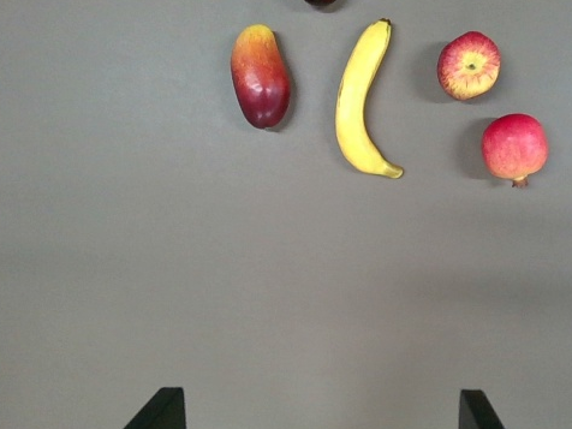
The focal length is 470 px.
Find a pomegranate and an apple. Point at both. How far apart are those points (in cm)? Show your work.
Pomegranate: at (513, 143), depth ≈ 53.2 cm
Apple: at (469, 61), depth ≈ 52.3 cm
Gap in the image plane ≈ 10.5 cm
Depth gap = 53.2 - 52.3 = 0.9 cm
Straight-line distance = √(gap in the image plane² + depth gap²) = √(10.5² + 0.9²) = 10.5 cm
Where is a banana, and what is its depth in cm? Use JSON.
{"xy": [359, 149], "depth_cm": 58.0}
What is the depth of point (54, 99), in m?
0.62
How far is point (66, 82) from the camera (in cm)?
61.9
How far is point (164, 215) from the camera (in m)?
0.65
